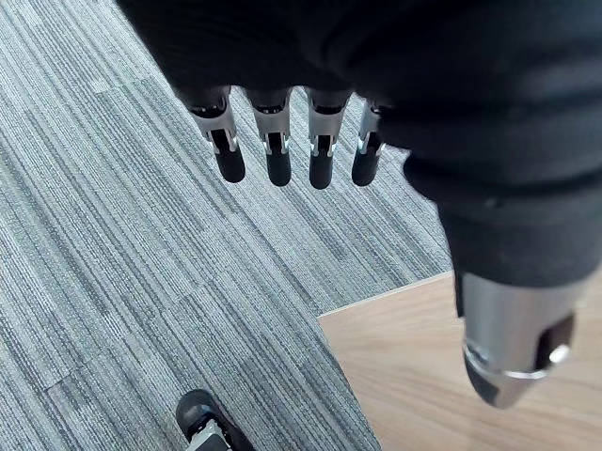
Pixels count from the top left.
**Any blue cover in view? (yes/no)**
no

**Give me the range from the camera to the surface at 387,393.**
Approximately 344 mm.

